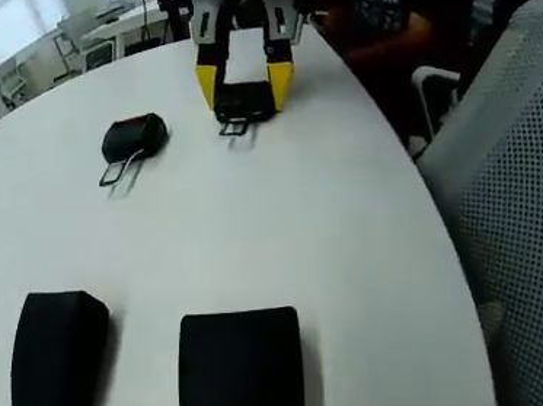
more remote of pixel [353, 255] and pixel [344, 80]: pixel [344, 80]
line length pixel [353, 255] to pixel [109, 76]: 18.9 inches
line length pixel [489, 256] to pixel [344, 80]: 9.2 inches
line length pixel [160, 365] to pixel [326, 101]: 10.2 inches
